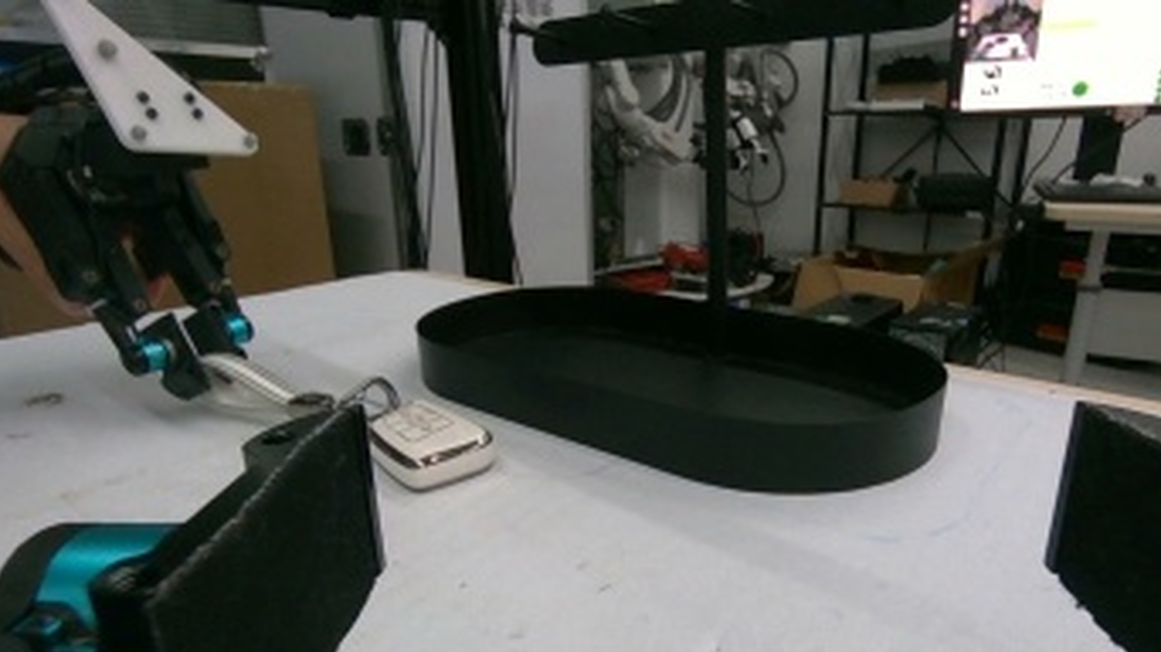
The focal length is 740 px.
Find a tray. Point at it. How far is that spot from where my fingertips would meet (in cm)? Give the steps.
Where the fingertips would meet: at (692, 449), depth ≈ 11.2 cm
Tray: at (680, 385), depth ≈ 40.5 cm
Forward = object depth - fingertip depth = 40.5 - 11.2 = 29.3 cm
Right of the fingertips ≈ 1.7 cm
Down from the fingertips ≈ -1.8 cm
Distance = √(forward² + right² + down²) = √(29.3² + 1.7² + (-1.8)²) = 29.4 cm
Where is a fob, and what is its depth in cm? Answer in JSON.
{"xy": [426, 446], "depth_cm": 29.6}
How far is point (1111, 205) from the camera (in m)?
1.285
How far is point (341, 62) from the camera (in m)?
2.373
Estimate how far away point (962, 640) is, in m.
0.204
